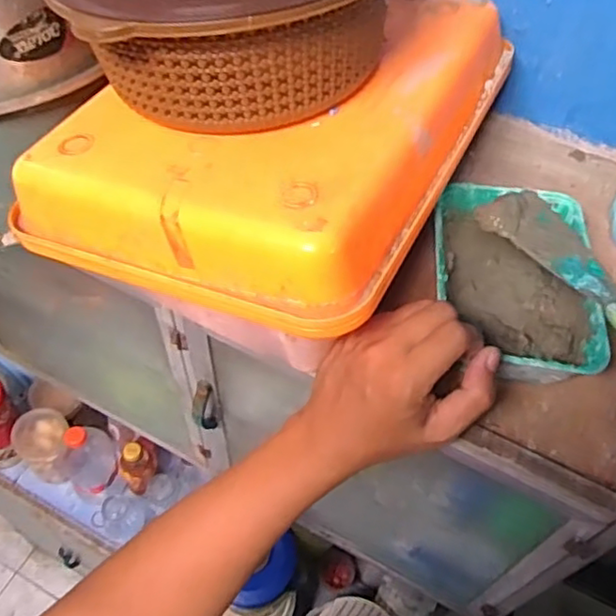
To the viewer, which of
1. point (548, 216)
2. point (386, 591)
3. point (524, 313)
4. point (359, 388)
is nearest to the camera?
point (359, 388)

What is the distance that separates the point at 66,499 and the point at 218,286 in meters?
0.939

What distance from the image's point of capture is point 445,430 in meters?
0.404

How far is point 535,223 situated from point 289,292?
0.594ft

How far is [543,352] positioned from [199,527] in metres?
0.266

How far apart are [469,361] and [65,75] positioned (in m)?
0.350

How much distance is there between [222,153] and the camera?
409 mm

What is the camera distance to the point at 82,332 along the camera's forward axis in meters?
0.689

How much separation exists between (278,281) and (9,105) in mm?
249

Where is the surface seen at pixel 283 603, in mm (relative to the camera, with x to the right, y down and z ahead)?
(-42, 493, 1088)

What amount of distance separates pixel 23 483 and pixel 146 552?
2.800ft

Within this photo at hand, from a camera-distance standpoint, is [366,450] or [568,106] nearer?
[366,450]

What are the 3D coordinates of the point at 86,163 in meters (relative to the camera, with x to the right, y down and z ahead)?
(-0.140, -0.091, 0.412)

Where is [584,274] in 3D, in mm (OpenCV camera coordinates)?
(171, -21, 404)

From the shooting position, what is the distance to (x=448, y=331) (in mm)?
384

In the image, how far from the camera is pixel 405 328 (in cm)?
39.7

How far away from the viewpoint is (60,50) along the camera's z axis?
1.540ft

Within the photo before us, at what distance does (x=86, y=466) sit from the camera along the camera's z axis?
1.154 m

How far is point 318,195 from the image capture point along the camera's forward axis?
364 mm

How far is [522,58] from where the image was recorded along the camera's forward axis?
1.850ft

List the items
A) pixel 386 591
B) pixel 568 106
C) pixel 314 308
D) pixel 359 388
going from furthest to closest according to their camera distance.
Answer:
1. pixel 386 591
2. pixel 568 106
3. pixel 359 388
4. pixel 314 308

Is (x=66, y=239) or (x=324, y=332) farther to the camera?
(x=66, y=239)

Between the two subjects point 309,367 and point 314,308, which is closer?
point 314,308
